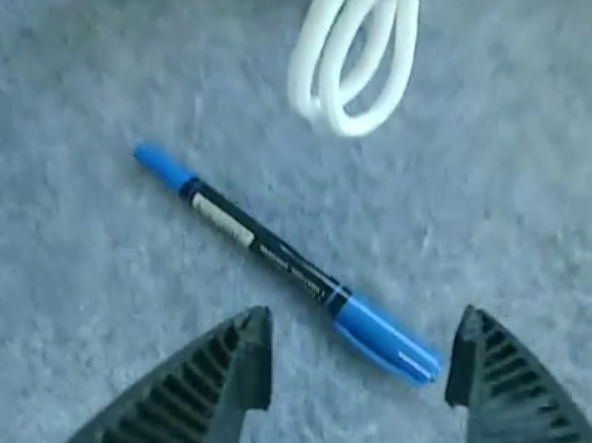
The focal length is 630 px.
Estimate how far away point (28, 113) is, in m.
0.252
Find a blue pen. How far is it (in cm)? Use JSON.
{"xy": [281, 259], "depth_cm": 22.4}
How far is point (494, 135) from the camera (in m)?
0.256
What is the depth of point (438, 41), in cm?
27.2
